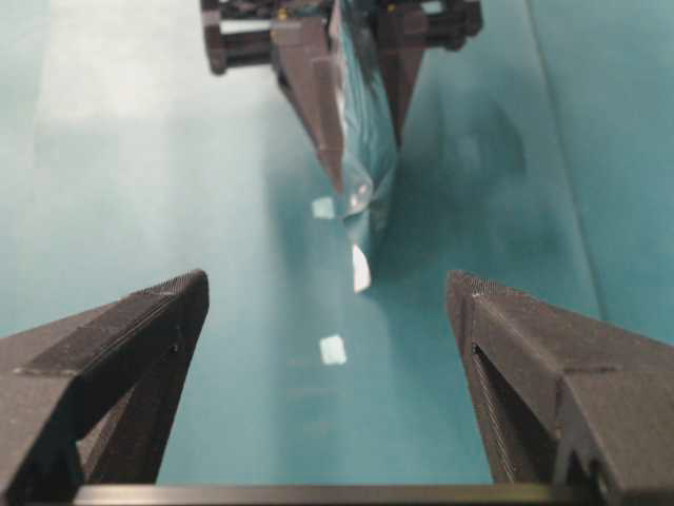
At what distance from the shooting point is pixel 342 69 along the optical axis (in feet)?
0.87

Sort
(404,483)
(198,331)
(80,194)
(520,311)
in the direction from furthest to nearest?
(80,194)
(404,483)
(198,331)
(520,311)

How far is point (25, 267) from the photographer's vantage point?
399 millimetres

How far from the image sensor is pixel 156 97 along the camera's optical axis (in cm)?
44.1

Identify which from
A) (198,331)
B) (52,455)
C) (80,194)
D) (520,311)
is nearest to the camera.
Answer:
(52,455)

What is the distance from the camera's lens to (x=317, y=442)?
14.15 inches

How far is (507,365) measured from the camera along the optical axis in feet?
0.37

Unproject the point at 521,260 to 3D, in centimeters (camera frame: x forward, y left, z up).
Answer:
(39.5, -10.9, 0.1)

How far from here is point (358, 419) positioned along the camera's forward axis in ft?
1.19

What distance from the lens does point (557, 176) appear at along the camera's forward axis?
0.41 m

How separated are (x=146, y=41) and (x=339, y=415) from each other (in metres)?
0.28

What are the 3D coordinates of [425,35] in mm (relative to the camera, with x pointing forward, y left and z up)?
(356, -48, 118)

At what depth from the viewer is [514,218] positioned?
0.41 metres

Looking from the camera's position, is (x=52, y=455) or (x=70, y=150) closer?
(x=52, y=455)

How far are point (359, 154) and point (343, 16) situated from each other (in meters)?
0.06

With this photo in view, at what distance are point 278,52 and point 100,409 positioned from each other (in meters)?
0.27

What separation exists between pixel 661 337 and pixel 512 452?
30.0 centimetres

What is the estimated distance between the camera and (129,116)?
1.430 ft

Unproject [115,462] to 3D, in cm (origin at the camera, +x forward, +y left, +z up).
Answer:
(11.8, 3.8, -3.4)

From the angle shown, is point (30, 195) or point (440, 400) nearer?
point (440, 400)

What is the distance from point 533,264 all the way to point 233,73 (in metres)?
0.23

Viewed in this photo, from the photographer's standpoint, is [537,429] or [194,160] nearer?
[537,429]

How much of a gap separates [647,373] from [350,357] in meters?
0.29
